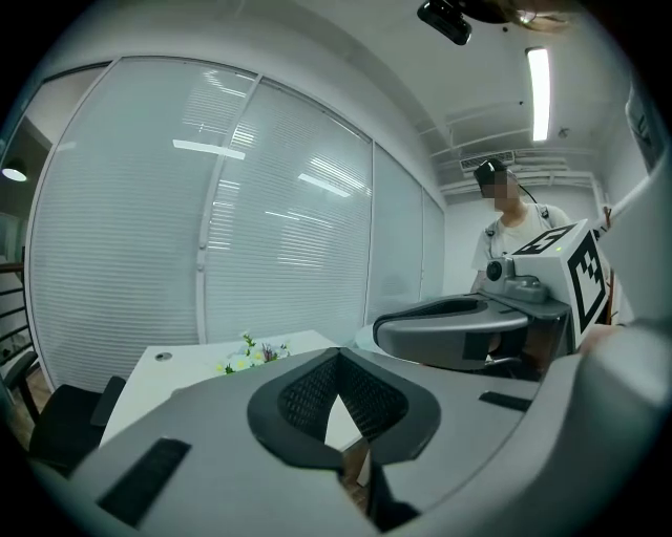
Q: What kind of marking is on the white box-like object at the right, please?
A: It has black-and-white square patterns that look like fiducial markers.
Q: Find the distance between the spot at (218, 316) and the spot at (366, 287). (Unit: cm) Reply in plain English.
A: Just about 100.8 cm.
Q: Quick check: how far is the spot at (466, 366) from the flower at pixel (253, 356) (cm)? Reply in plain English.
A: Around 33.1 cm, point to point.
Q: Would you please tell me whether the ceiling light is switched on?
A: Yes, it is on.
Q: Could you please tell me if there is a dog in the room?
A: No, there is no dog in view.
Q: Distance of the spot at (328, 293) from the lens (cm)? Reply in plain English.
A: It's 103.3 cm away.
